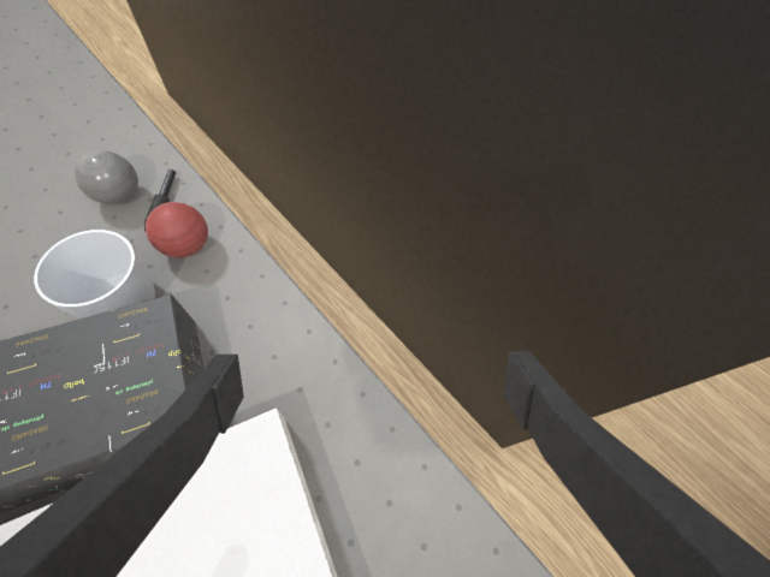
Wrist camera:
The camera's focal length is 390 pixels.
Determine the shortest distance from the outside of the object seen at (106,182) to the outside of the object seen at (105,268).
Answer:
around 2.1 inches
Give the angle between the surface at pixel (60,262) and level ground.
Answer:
around 87°
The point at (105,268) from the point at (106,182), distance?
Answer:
around 2.5 inches
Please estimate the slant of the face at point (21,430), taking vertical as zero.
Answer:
around 90°
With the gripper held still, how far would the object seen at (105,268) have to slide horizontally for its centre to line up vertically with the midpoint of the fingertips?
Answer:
around 7.5 inches
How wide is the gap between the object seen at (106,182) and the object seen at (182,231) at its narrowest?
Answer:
around 1.5 inches
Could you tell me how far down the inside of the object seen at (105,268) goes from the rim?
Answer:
around 1.7 inches
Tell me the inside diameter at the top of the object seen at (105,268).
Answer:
around 2.0 inches
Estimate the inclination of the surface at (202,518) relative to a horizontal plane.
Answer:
around 0°
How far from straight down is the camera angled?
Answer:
around 29°
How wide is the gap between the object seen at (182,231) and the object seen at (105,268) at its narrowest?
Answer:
around 0.5 inches
